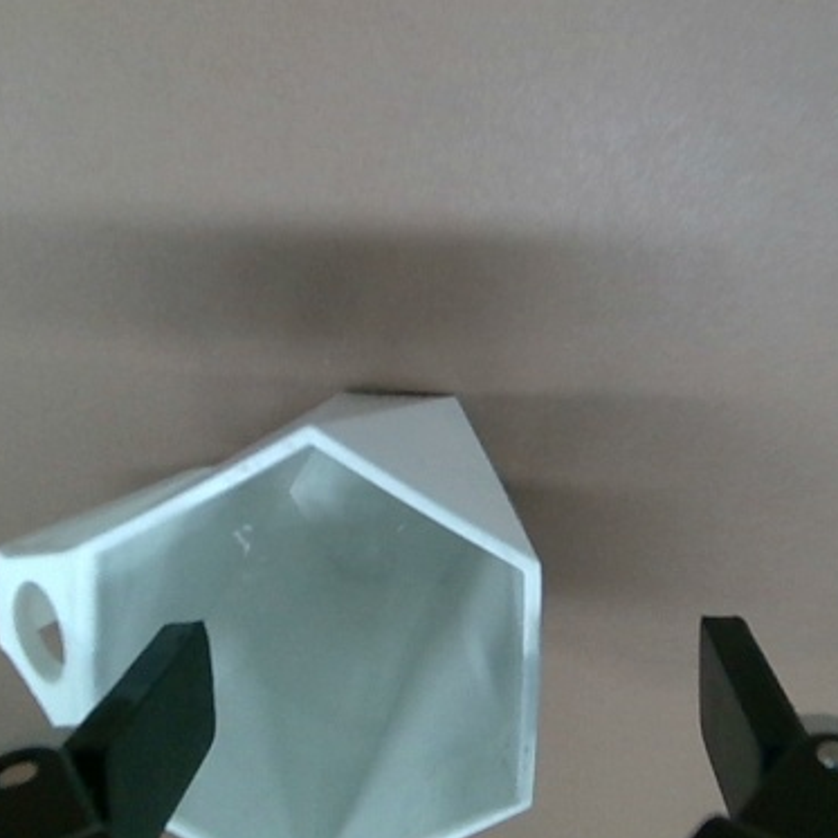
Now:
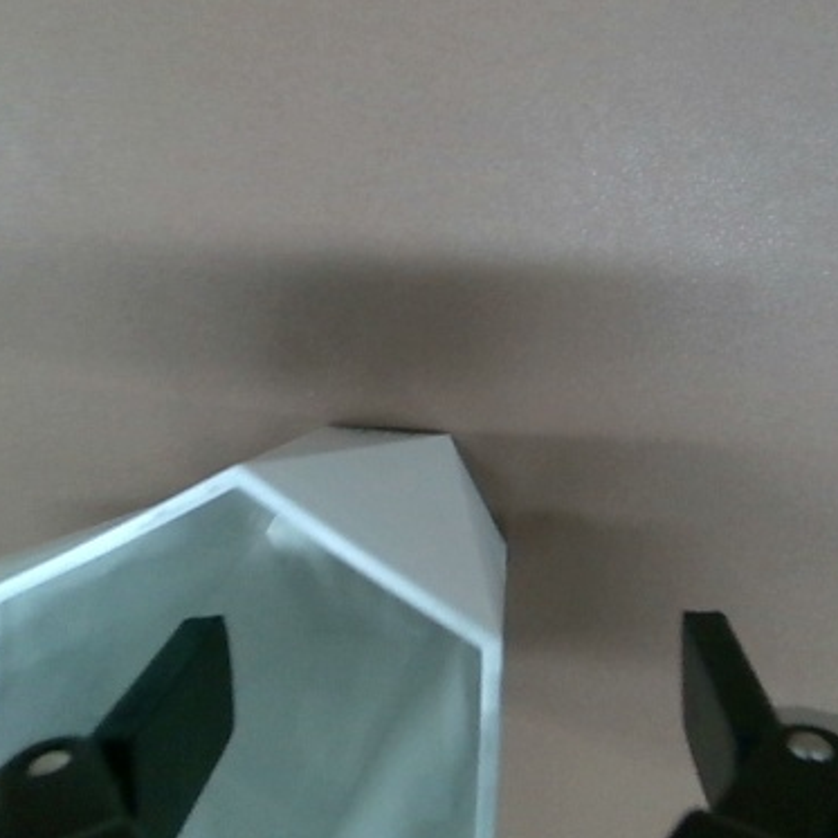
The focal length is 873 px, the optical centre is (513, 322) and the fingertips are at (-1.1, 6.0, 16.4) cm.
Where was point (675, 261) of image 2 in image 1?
[656, 233]
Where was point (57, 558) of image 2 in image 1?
[152, 510]
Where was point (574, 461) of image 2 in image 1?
[569, 417]
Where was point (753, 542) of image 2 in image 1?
[733, 483]
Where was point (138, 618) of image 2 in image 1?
[220, 565]
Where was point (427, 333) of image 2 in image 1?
[432, 304]
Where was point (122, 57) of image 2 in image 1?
[134, 51]
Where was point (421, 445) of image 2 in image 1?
[436, 407]
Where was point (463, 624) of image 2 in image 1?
[508, 552]
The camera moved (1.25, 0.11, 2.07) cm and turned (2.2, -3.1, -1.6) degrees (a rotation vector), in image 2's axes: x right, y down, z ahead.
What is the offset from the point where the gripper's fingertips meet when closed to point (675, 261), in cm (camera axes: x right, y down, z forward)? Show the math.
Match in image 1: (656, 233)
Lens distortion: small
Without the rotation = (656, 233) rotated by (-2.2, 3.1, 1.6) degrees = (706, 271)
Disparity in x = 706 - 675 = 31 px
Pixels from centre = 706 - 513 = 193 px
Depth = (focal length * move right - pixels from centre * move ahead) / disparity = (873 * 1.25 - 193 * 2.07) / 31 = (1091.25 - 399.51) / 31 = 691.74 / 31 = 22.3 cm
Right of the camera = (x - centre x) * depth / focal length = (675 - 513) * 22.3 / 873 = 4.1 cm
Down from the camera = (y - centre y) * depth / focal length = (261 - 322) * 22.3 / 873 = -1.6 cm
Offset = (right, down, depth) - fingertips = (4.1, -1.6, 22.3) - (-1.1, 6.0, 16.4) = (5.2, -7.6, 5.9) cm
Is that point where the fingertips would close? no
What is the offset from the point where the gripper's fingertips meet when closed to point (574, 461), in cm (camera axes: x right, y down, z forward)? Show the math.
Match in image 1: (569, 417)
Lens distortion: small
Without the rotation = (569, 417) rotated by (-2.2, 3.1, 1.6) degrees = (614, 454)
Disparity in x = 614 - 574 = 40 px
Pixels from centre = 614 - 513 = 101 px
Depth = (focal length * move right - pixels from centre * move ahead) / disparity = (873 * 1.25 - 101 * 2.07) / 40 = (1091.25 - 209.07) / 40 = 882.18 / 40 = 22.1 cm
Right of the camera = (x - centre x) * depth / focal length = (574 - 513) * 22.1 / 873 = 1.5 cm
Down from the camera = (y - centre y) * depth / focal length = (461 - 322) * 22.1 / 873 = 3.5 cm
Offset = (right, down, depth) - fingertips = (1.5, 3.5, 22.1) - (-1.1, 6.0, 16.4) = (2.6, -2.5, 5.7) cm
Is that point where the fingertips would close? no
